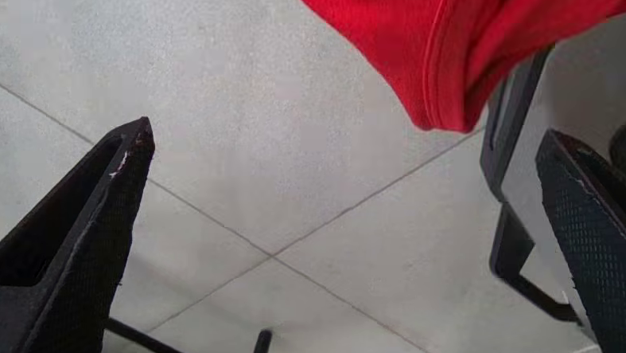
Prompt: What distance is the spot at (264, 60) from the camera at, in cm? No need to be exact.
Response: Estimated at 67 cm.

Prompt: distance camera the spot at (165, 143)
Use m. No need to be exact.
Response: Roughly 0.78 m from the viewpoint.

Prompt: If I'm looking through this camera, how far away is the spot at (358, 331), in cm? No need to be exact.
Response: Roughly 115 cm.

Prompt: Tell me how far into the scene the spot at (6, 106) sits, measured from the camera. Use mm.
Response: It's about 733 mm away.

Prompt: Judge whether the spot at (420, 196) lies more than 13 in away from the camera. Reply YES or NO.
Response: YES.

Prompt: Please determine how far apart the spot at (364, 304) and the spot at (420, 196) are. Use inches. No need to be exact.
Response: Around 13 in, point to point.

